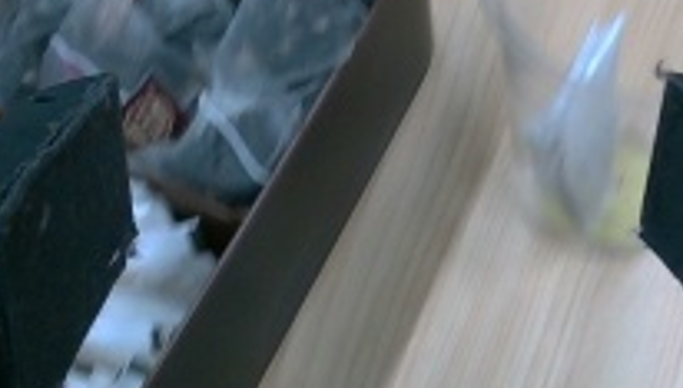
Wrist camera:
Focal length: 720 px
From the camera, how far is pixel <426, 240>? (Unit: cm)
22.3 cm
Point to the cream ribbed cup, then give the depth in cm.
not in the image
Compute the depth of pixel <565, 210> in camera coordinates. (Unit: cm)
21.7 cm
